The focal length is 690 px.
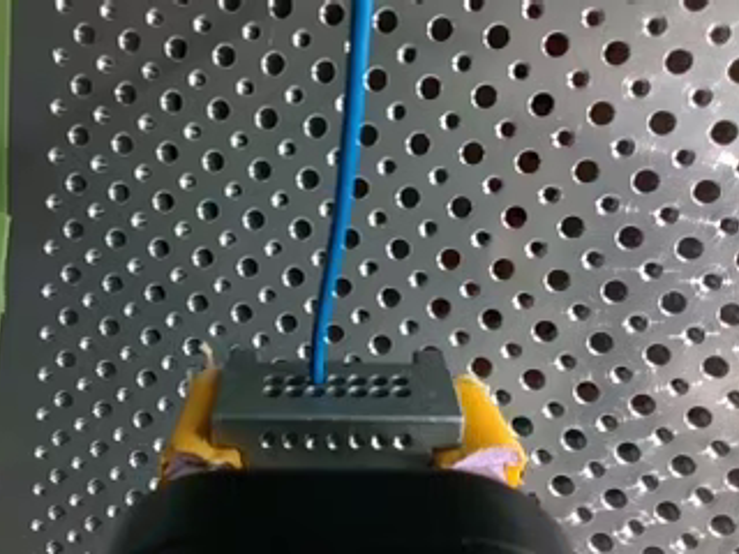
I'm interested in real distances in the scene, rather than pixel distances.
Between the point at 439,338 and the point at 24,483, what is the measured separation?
21.7 cm

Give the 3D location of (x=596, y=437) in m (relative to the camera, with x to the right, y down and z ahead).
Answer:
(0.088, 0.062, 0.274)

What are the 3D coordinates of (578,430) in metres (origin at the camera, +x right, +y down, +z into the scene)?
(0.082, 0.061, 0.279)

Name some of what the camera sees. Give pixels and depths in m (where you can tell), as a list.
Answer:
- blue cable (342, 197)
- grey connector (336, 402): 0.113 m

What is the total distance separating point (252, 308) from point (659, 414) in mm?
163

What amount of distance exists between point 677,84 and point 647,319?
8.3cm

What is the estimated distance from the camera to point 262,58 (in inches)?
10.51

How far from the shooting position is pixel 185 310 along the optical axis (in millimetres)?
295

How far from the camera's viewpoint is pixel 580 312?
26.9 centimetres

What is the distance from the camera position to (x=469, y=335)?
0.274m

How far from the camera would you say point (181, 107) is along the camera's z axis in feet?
0.907

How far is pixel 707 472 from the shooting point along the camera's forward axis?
26.9 centimetres

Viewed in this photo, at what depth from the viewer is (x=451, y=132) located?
26.0 cm

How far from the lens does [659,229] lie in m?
0.255

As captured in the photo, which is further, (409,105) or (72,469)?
(72,469)

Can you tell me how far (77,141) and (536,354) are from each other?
0.208m

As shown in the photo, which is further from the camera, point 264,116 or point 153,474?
point 153,474

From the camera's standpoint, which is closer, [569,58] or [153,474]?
[569,58]
